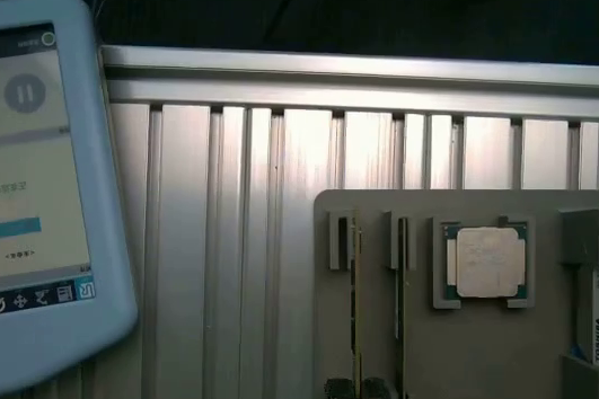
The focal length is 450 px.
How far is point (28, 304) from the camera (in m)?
0.25
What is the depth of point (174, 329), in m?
0.29
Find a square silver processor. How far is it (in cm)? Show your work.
Location: (485, 257)
Edge pixels: (448, 262), (525, 262)
Apparent size = 525 − 448 = 77 px
Actual size ≈ 4.8 cm
Distance = focal length × actual size ÷ apparent size = 450 × 4.8 ÷ 77 = 28.1 cm
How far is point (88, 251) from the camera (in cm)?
25.4
